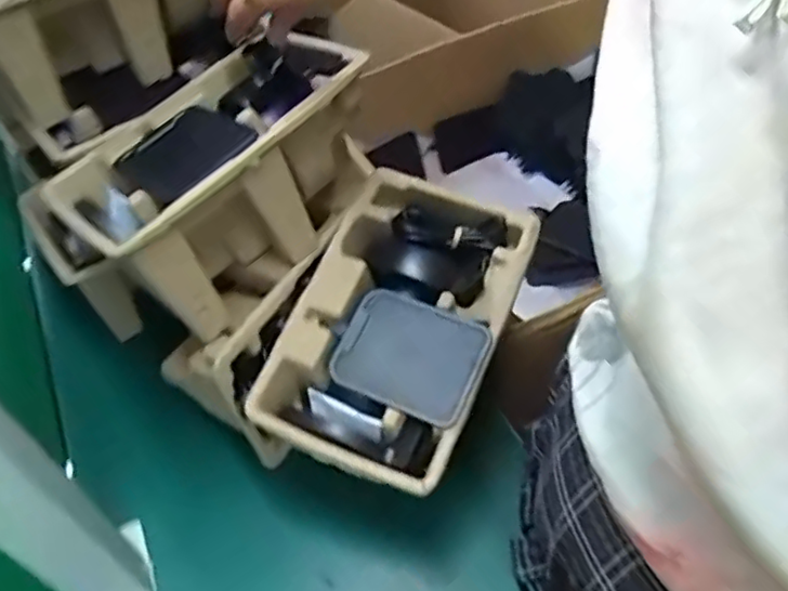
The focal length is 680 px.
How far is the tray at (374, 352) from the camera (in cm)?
51.6
